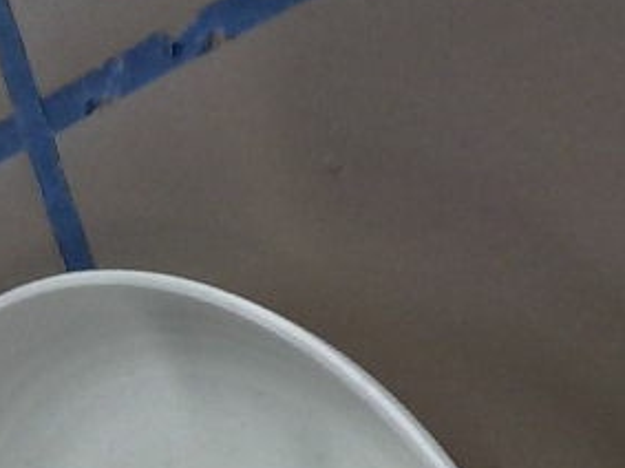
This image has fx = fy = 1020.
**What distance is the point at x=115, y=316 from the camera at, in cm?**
The depth is 24.2cm.

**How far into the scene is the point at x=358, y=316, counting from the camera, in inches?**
Depth: 9.0in.

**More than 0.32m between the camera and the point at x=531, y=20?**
No

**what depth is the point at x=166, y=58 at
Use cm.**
25.0cm or so.

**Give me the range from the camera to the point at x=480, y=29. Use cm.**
Somewhere near 20.7cm.

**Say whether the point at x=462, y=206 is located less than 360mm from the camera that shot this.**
Yes

